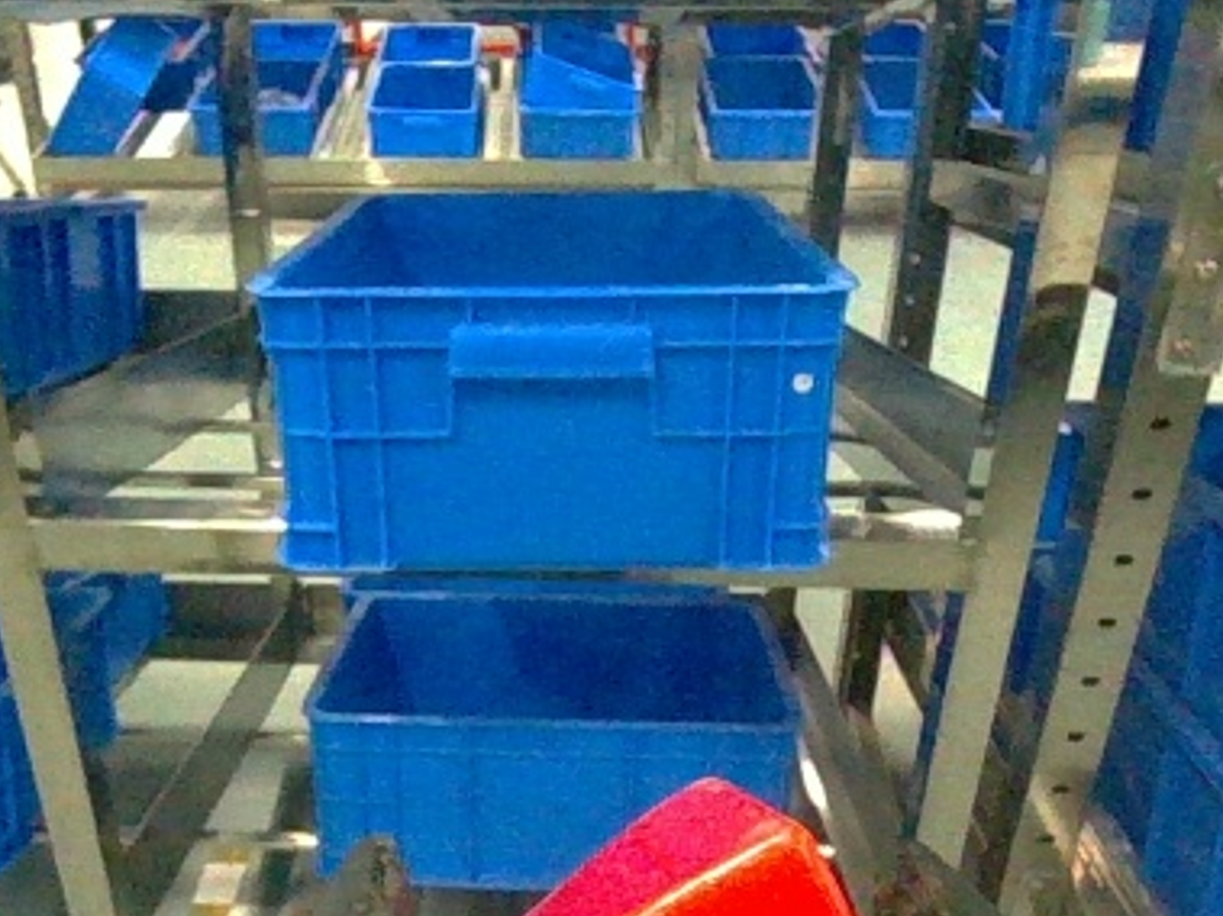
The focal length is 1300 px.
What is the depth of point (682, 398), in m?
0.69
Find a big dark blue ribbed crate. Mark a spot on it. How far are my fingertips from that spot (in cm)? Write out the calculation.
Where the fingertips would meet: at (652, 894), depth: about 10.1 cm
Big dark blue ribbed crate: at (579, 375), depth: about 67.5 cm
Ahead = object depth - fingertip depth = 67.5 - 10.1 = 57.4 cm
Right of the fingertips: about 1.3 cm
Down from the fingertips: about -14.0 cm
Total distance = sqrt(ahead^2 + right^2 + down^2) = sqrt(57.4^2 + 1.3^2 + (-14.0)^2) = 59.1 cm
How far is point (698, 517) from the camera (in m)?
0.73
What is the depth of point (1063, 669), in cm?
92.0
